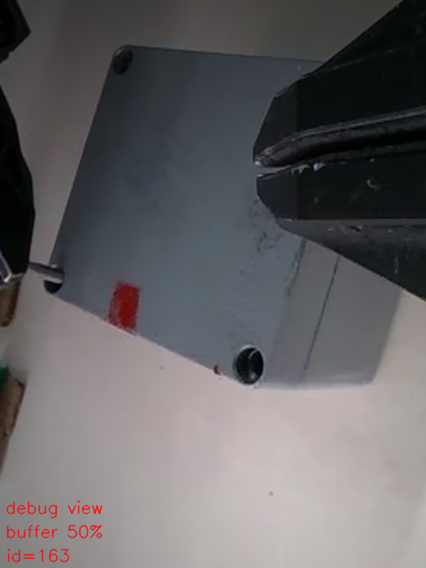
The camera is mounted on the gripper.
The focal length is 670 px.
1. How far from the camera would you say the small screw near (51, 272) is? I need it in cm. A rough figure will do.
18
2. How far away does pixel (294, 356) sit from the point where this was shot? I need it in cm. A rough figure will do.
15
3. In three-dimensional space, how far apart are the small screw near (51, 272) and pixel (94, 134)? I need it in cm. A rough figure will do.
4
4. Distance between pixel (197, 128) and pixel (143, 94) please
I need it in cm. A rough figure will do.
2
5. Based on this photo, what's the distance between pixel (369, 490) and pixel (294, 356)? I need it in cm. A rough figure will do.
6
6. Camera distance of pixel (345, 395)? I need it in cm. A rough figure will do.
19
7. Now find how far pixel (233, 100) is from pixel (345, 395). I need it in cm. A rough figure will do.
9
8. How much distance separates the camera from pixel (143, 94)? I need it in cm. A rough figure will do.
17
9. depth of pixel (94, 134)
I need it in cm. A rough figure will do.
18
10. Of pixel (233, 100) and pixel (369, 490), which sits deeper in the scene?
pixel (369, 490)
